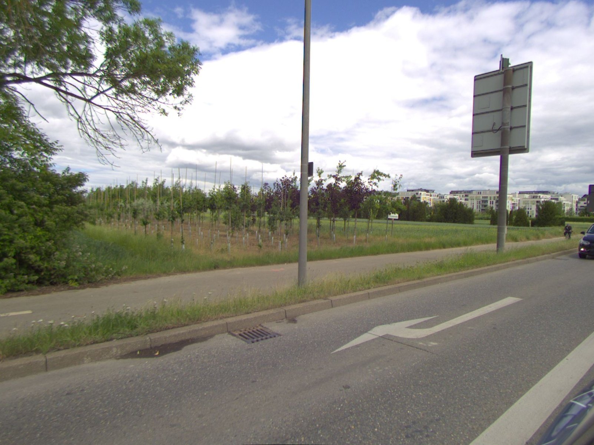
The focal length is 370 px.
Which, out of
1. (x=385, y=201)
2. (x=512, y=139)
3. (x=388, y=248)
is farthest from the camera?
(x=385, y=201)

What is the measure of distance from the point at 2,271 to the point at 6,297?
76 centimetres

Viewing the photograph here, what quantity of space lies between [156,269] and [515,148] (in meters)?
14.6

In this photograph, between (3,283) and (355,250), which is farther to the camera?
(355,250)

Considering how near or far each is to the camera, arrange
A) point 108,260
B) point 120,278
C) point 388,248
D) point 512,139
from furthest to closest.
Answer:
point 388,248, point 512,139, point 108,260, point 120,278

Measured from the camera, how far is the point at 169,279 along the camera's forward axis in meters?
10.4

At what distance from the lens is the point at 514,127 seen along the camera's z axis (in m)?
15.2

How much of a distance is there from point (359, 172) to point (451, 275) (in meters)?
17.1

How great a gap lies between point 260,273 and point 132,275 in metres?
3.81

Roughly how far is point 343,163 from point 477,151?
14655 mm

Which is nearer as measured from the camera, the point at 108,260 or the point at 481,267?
the point at 481,267

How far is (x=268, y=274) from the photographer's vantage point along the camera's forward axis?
1175cm

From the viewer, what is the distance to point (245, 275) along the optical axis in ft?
37.2

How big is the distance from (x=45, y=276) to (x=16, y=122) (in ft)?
12.4

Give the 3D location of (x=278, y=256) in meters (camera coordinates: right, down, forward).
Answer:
(-0.75, 1.36, 15.21)

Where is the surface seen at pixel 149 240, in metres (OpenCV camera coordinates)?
(-7.05, 0.80, 17.35)

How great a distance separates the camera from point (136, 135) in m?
10.8

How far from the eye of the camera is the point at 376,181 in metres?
27.8

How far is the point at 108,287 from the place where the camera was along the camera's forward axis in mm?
8846

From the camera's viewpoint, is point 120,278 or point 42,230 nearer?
point 42,230

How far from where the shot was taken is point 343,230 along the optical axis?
38.5m

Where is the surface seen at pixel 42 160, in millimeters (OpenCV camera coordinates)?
(-6147, -1437, 8721)

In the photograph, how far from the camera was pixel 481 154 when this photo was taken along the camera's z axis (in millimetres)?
16392
